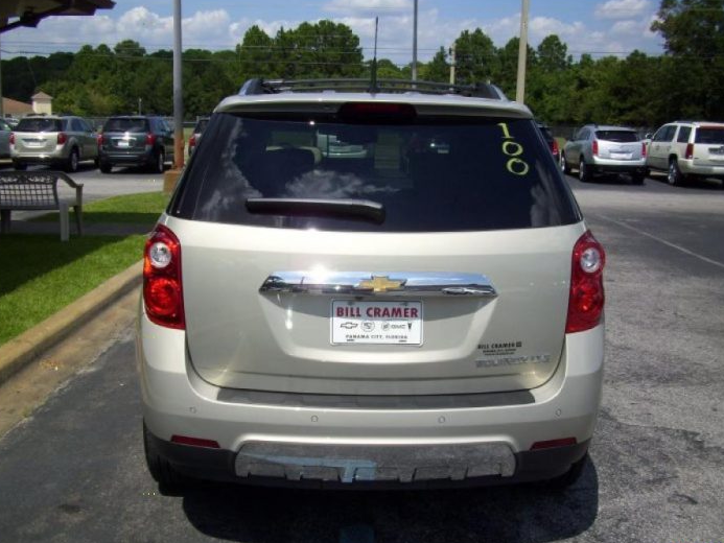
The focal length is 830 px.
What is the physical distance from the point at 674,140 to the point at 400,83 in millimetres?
25034

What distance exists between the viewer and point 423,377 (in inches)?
126

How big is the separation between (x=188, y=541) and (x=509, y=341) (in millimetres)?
1619

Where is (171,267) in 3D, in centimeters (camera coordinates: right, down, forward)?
(-75, -1, 324)

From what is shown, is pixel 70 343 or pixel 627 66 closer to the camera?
pixel 70 343

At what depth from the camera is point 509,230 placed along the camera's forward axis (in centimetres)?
329

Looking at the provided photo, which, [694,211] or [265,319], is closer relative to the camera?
[265,319]

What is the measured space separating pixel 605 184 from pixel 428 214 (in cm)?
2489

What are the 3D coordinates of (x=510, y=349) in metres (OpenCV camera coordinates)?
(0.58, 0.31, 3.25)

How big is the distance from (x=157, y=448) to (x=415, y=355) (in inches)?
44.6

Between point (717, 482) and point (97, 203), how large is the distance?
13.6 meters

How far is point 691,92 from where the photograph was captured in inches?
1812

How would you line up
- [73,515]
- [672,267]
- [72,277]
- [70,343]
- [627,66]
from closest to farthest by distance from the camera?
[73,515]
[70,343]
[72,277]
[672,267]
[627,66]

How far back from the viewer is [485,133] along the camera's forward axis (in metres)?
3.51

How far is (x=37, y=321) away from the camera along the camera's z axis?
6.56m

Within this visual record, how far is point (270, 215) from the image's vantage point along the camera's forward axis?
10.6 feet

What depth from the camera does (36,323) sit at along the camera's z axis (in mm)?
6499

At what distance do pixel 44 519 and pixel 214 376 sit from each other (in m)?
1.20

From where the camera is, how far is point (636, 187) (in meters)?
25.9

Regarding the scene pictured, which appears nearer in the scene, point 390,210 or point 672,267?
point 390,210

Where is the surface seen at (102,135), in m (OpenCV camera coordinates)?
(-8.07, -4.24, 25.72)

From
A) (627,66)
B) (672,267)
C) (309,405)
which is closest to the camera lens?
(309,405)

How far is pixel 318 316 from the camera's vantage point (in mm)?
3156
